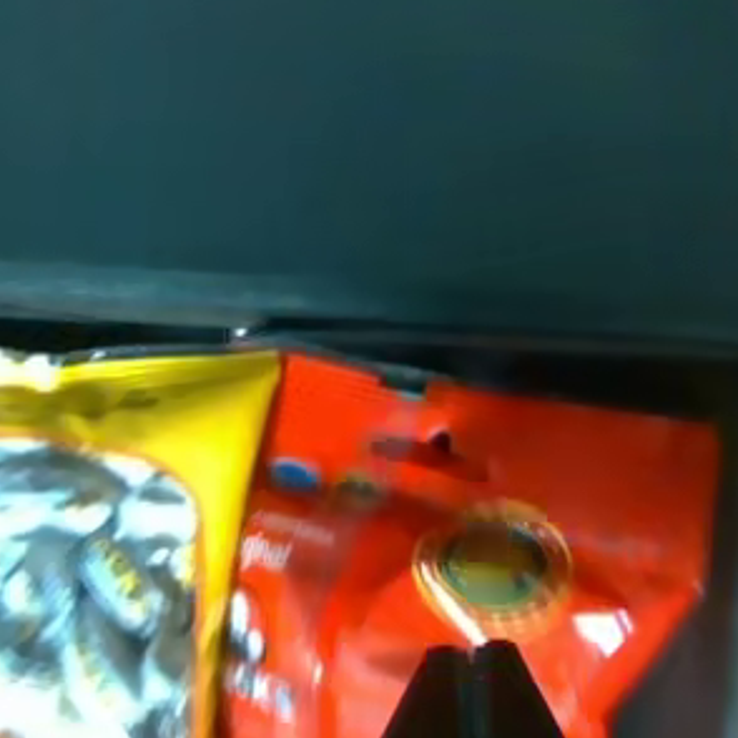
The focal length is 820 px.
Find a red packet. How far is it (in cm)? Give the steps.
Pixel: (475, 515)
Edge pixels: (233, 601), (644, 670)
Size in the image = √((644 - 233)² + (670 - 601)²) = 417 px
Real size ≈ 8.3 cm
Distance from the camera = focal length · real size / size in the image = 820 · 8.3 / 417 = 16.3 cm
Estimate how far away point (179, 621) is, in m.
0.165
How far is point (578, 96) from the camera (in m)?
0.132
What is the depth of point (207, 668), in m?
0.167
